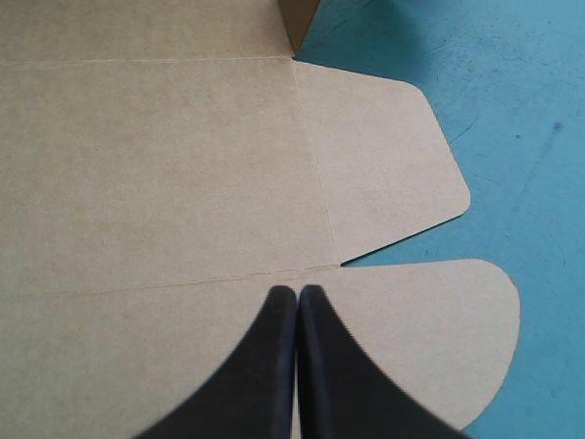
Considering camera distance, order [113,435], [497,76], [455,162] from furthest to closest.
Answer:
[497,76] → [455,162] → [113,435]

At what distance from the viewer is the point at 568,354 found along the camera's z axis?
264 millimetres

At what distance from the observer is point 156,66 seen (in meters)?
0.356

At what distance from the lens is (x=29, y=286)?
250 millimetres

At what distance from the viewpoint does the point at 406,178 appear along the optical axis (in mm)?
320

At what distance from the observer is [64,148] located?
30.3cm

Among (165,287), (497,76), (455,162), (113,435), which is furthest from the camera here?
(497,76)

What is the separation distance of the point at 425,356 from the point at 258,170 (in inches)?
5.79

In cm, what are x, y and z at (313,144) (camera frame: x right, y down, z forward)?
(1.4, -5.1, 32.8)

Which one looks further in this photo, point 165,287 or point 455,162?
point 455,162

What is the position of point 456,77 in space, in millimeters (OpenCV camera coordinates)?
(131, -114, 386)

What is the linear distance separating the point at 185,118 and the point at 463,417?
0.797 ft

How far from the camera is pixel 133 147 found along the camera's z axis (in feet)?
1.014

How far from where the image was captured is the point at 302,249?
28.0 centimetres

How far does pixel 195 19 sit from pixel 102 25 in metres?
0.073

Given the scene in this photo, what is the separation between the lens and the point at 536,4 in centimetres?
46.5

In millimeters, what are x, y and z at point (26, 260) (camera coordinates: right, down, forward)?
(-140, 21, 258)

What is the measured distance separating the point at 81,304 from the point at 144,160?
0.324 feet

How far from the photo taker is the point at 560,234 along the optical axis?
308 mm

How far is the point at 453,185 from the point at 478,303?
8.3 centimetres

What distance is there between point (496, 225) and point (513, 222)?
0.041 ft

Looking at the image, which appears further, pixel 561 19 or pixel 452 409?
pixel 561 19

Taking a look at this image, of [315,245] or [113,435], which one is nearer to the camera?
[113,435]
